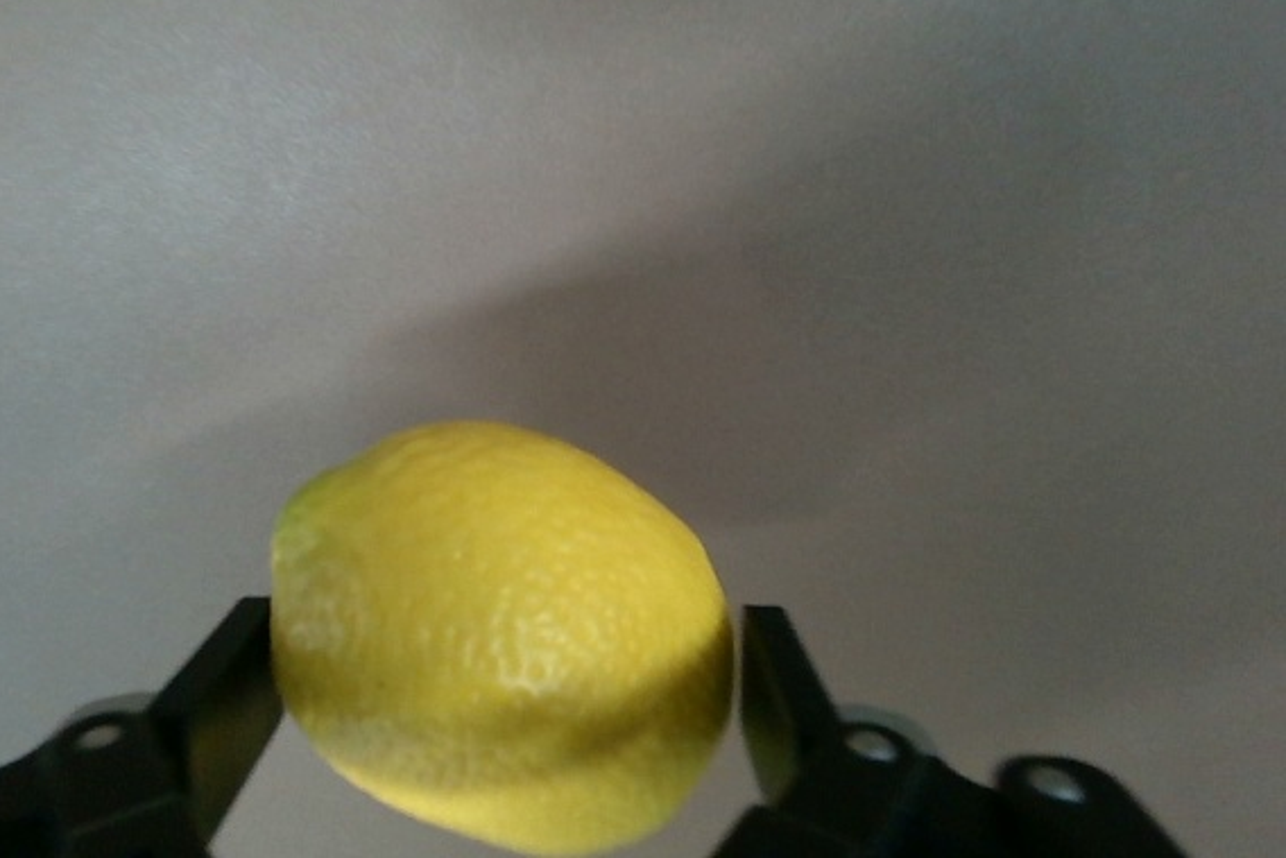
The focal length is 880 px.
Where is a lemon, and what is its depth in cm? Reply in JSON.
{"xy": [503, 632], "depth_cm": 11.4}
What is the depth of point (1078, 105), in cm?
20.4
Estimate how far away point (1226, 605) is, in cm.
24.5
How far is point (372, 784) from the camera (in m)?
0.12
